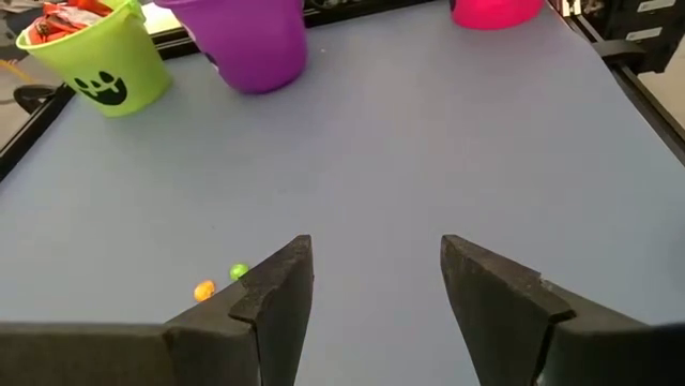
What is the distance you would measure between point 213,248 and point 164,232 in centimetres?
6.2

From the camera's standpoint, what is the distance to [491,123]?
0.318 meters

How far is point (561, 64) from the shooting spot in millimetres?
348

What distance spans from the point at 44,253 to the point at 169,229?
0.137 meters

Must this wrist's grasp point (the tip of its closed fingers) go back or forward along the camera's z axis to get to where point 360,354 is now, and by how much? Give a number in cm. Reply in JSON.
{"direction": "forward", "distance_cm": 10.9}

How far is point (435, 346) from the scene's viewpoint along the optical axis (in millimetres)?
211

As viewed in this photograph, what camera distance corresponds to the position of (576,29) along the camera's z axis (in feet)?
1.259

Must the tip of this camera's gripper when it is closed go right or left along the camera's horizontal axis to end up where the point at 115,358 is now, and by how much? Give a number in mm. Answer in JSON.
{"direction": "left", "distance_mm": 34}

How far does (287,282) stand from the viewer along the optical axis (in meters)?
0.077

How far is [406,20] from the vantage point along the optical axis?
47.4cm

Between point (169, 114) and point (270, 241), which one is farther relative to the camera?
point (169, 114)

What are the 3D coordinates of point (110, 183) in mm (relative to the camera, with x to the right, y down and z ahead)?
(-265, -14, 389)

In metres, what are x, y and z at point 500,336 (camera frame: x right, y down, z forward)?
(0.033, 0.029, 0.073)

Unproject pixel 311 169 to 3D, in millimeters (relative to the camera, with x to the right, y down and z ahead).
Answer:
(-31, -25, 332)

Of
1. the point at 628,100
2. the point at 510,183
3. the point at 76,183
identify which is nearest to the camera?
the point at 510,183

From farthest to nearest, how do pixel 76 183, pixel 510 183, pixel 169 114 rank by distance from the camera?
pixel 169 114, pixel 76 183, pixel 510 183

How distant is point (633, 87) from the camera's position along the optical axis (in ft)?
1.028

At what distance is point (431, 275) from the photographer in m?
0.241

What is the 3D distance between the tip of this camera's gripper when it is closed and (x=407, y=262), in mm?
148

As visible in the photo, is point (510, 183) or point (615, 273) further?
point (510, 183)

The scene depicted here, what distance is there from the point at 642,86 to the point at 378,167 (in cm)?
25.1

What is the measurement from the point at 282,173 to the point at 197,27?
6.95 inches

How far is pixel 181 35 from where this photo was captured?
0.579 meters

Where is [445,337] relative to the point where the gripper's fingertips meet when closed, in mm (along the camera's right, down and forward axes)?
(52, 68, 104)

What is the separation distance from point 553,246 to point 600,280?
3.3 cm

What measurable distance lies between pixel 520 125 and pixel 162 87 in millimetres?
468

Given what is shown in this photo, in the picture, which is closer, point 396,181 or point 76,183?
point 396,181
